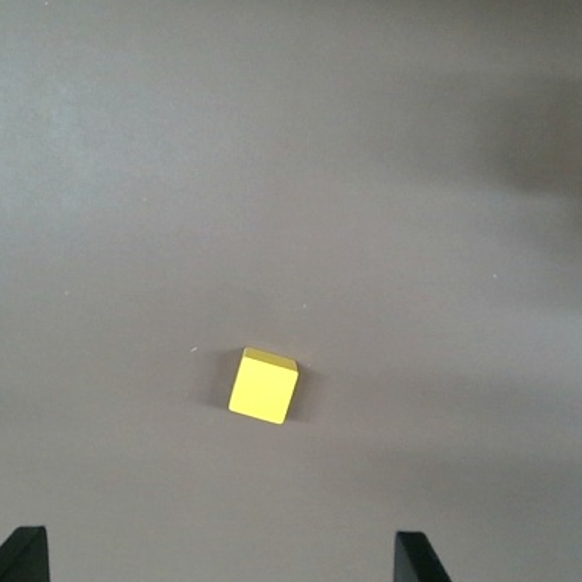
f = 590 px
Tool tip moves 20 inches along its heading. Still short of the yellow block at (267, 375) afterwards? (yes/no)
=> no
Is the pointing axis of your fingers within 2 inches of the yellow block at (267, 375)? (yes/no)
=> yes
